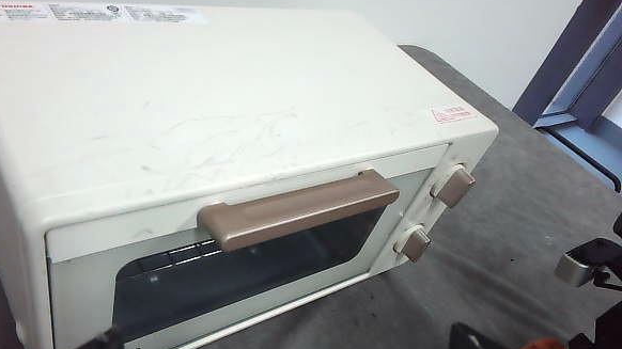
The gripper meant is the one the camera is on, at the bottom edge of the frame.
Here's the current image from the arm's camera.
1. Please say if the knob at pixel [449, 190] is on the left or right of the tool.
Right
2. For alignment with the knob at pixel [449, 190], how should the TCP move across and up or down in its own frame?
Right: 5.4 inches and down: 1.9 inches
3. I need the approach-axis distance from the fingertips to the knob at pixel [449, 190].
11.6 inches
